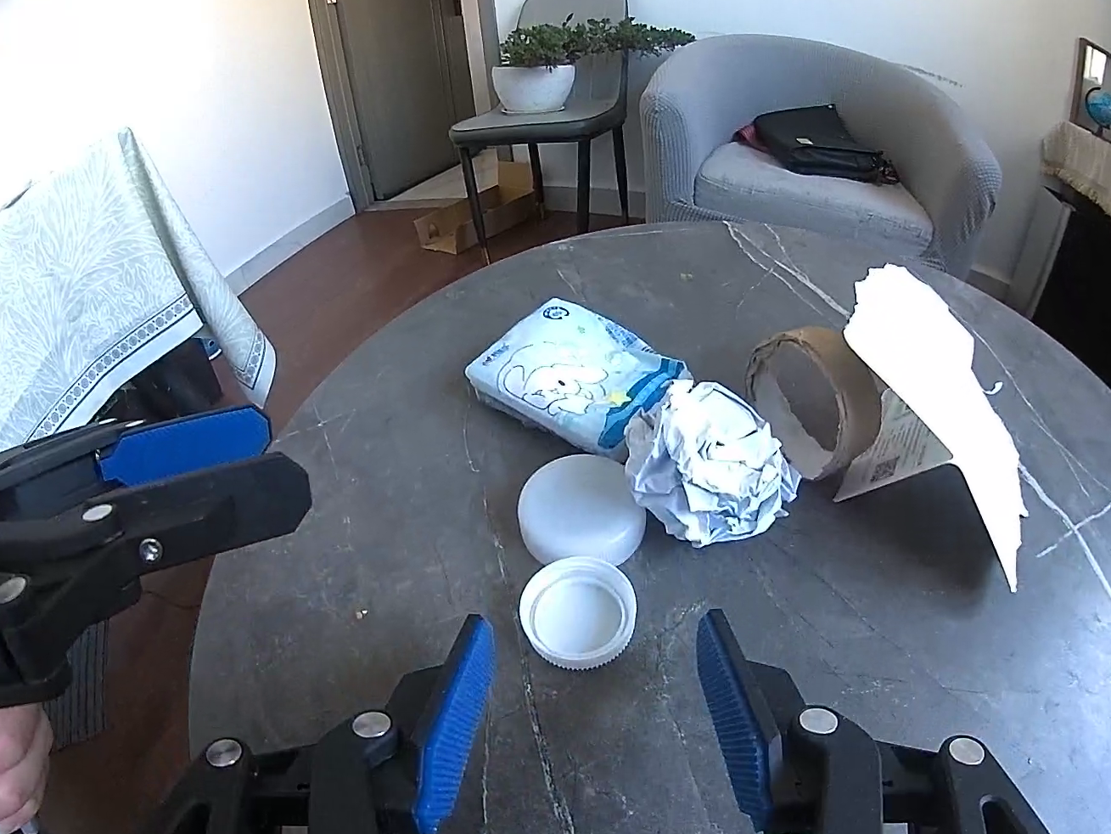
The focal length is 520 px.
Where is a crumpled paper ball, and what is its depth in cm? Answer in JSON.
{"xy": [709, 462], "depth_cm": 13.4}
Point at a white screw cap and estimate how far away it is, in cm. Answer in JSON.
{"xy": [579, 610], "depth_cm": 13.8}
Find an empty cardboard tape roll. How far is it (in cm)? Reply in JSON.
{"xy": [810, 402], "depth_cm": 19.4}
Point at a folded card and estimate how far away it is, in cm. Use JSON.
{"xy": [934, 389], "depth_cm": 12.8}
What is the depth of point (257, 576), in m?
0.156
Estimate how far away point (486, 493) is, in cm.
17.5
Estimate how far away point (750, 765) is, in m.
0.074
